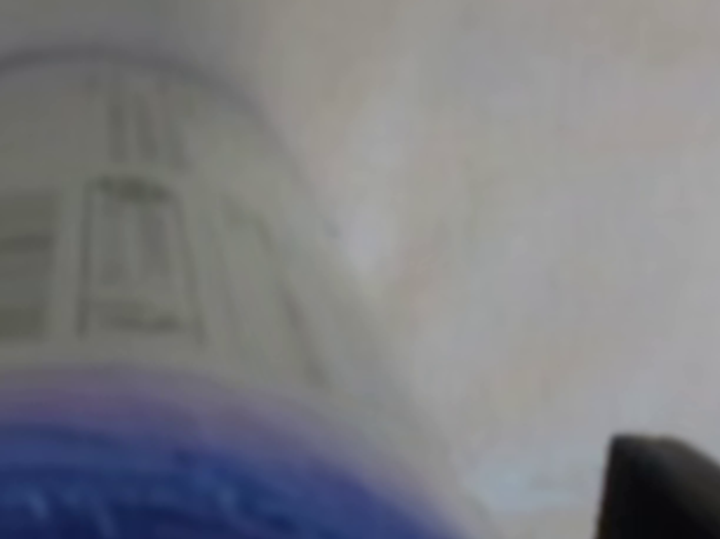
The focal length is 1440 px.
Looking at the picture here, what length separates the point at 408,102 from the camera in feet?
0.619

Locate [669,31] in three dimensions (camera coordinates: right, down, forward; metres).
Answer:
(0.040, -0.031, 0.192)

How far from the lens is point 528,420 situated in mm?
206

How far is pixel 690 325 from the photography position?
206mm

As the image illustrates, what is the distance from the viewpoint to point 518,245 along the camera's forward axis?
19.8 cm

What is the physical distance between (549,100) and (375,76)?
0.023 meters

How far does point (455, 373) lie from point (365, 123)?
0.124 feet

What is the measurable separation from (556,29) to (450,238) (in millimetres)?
31

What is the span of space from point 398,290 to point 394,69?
3.0cm

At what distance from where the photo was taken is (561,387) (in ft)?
0.673

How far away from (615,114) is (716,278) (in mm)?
28

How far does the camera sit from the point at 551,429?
20.7cm

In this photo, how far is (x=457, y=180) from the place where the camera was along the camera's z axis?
0.193 metres

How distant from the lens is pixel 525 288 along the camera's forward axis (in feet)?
0.655

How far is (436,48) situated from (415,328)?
3.8 centimetres

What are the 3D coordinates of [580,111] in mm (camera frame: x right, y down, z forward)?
(29, -21, 193)

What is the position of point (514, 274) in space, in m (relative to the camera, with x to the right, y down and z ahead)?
(0.021, 0.001, 0.199)

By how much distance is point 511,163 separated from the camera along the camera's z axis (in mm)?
194
